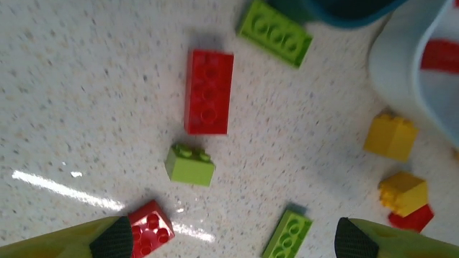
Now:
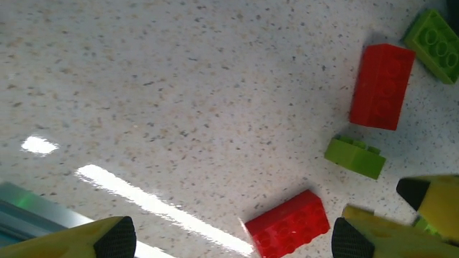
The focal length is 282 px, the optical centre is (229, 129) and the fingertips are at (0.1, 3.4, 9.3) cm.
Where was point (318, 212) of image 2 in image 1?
[154, 224]
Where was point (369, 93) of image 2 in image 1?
[190, 101]
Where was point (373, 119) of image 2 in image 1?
[199, 127]
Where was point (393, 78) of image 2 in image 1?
[214, 84]
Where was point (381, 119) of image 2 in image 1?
[208, 126]
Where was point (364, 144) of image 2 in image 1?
[195, 152]
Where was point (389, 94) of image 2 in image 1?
[212, 100]
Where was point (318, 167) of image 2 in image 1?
[161, 177]
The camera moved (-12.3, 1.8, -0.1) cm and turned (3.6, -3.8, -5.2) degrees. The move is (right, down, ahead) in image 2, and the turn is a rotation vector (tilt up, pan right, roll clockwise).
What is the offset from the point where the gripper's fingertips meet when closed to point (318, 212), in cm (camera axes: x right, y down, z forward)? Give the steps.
Match in image 1: (154, 224)
Lens distortion: small
Corrected for the turn = (154, 224) rotated by (-3.6, 3.8, 5.2) degrees = (163, 236)
Disparity in x = 163 − 318 = -155 px
Pixels from centre = 163 − 229 = -66 px
Depth = (focal length × move right − pixels from centre × move ahead) ÷ disparity = (282 × (-12.3) − (-66) × (-0.1)) ÷ (-155) = (-3468.6 − 6.6) ÷ (-155) = -3475.2 ÷ (-155) = 22.4 cm
Right of the camera = (x − centre x) × depth ÷ focal length = (318 − 229) × 22.4 ÷ 282 = 7.1 cm
Down from the camera = (y − centre y) × depth ÷ focal length = (212 − 129) × 22.4 ÷ 282 = 6.6 cm
From the fingertips = (right, down, depth) − fingertips = (7.1, 6.6, 22.4) − (0.1, 3.4, 9.3) = (7.0, 3.2, 13.1) cm
Between the fingers? no
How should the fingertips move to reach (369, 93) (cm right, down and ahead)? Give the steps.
Match in image 1: (190, 101)
Lens distortion: small
Corrected for the turn = (190, 101) rotated by (-3.6, 3.8, 5.2) degrees = (211, 116)
Disparity in x = 211 − 369 = -158 px
Pixels from centre = 211 − 229 = -18 px
Depth = (focal length × move right − pixels from centre × move ahead) ÷ disparity = (282 × (-12.3) − (-18) × (-0.1)) ÷ (-158) = (-3468.6 − 1.8) ÷ (-158) = -3470.4 ÷ (-158) = 22.0 cm
Right of the camera = (x − centre x) × depth ÷ focal length = (369 − 229) × 22.0 ÷ 282 = 10.9 cm
Down from the camera = (y − centre y) × depth ÷ focal length = (93 − 129) × 22.0 ÷ 282 = -2.8 cm
From the fingertips = (right, down, depth) − fingertips = (10.9, -2.8, 22.0) − (0.1, 3.4, 9.3) = (10.8, -6.2, 12.7) cm
Between the fingers? no
